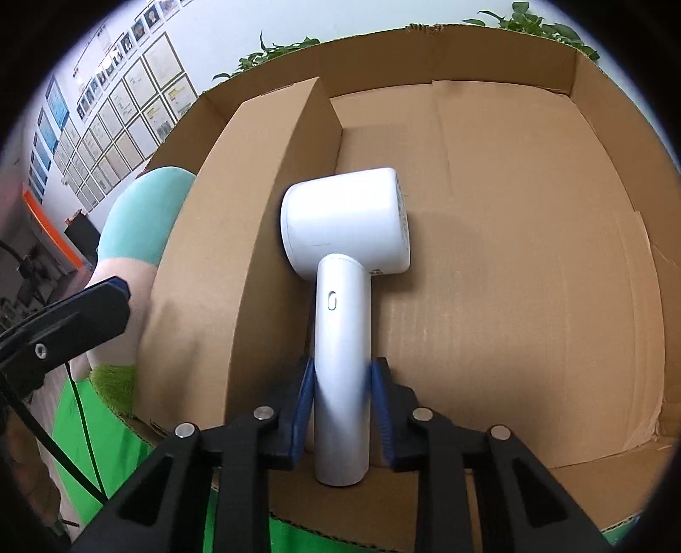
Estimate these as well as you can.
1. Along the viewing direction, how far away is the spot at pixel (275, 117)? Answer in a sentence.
The camera is separated from the spot at pixel (275, 117) by 148 mm.
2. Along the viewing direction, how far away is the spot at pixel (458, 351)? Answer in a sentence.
The camera is separated from the spot at pixel (458, 351) by 122 mm.
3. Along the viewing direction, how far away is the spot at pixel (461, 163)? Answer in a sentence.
The camera is separated from the spot at pixel (461, 163) by 157 mm.
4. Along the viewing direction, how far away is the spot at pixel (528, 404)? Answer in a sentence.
The camera is separated from the spot at pixel (528, 404) by 99 mm.
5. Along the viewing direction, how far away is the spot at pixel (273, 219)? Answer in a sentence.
The camera is separated from the spot at pixel (273, 219) by 120 mm.
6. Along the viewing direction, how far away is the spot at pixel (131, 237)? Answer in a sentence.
The camera is separated from the spot at pixel (131, 237) by 127 mm.
